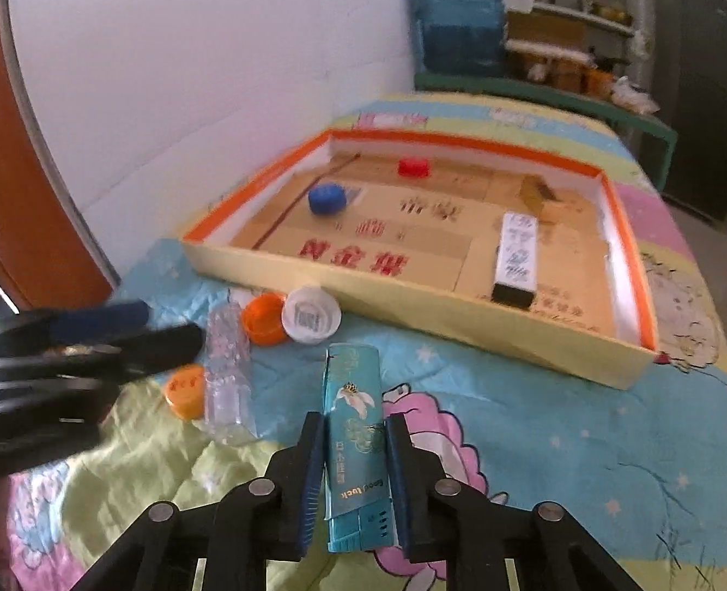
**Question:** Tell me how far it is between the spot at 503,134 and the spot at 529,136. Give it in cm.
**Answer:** 4.3

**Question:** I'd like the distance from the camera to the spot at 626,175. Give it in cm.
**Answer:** 32.0

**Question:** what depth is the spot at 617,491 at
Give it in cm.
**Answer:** 9.9

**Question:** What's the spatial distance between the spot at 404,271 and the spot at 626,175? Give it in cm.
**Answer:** 36.7

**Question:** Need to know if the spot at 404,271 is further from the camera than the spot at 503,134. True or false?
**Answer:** False.

